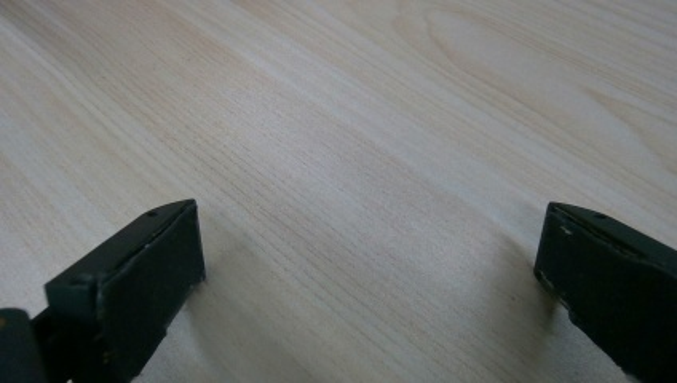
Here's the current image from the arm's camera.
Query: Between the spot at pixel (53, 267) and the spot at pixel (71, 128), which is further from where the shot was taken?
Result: the spot at pixel (71, 128)
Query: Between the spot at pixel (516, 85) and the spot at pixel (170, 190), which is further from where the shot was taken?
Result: the spot at pixel (516, 85)
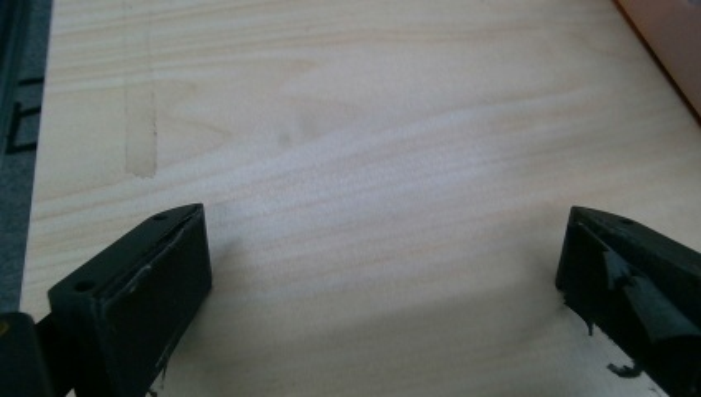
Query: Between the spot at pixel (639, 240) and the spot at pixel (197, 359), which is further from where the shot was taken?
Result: the spot at pixel (197, 359)
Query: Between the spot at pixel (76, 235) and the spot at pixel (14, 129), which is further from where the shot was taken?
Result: the spot at pixel (14, 129)
